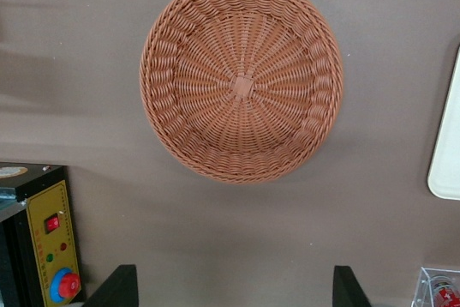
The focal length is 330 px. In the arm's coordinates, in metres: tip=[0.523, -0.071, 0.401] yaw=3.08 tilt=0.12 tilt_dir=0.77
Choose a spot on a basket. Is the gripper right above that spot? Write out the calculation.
Basket: at (241, 79)
Where the gripper would land: (273, 135)
Offset right in the picture ≈ -0.050 m
Offset up in the picture ≈ 0.088 m
Picture right, in the arm's axes = (cos(yaw), sin(yaw)) = (cos(3.08), sin(3.08)) = (-0.998, 0.062)
Picture up, in the arm's axes = (-sin(yaw), cos(yaw)) = (-0.062, -0.998)
Move = offset right · picture right + offset up · picture up = -0.050 · (-0.998, 0.062) + 0.088 · (-0.062, -0.998) = (0.044, -0.091) m
Target = tip + move = (0.523, -0.071) + (0.044, -0.091) = (0.567, -0.162) m
Distance to move = √(0.044² + (-0.091)²) = 0.101 m
Lined up (within 0.02 m)? 0.101 ≥ 0.02, so no
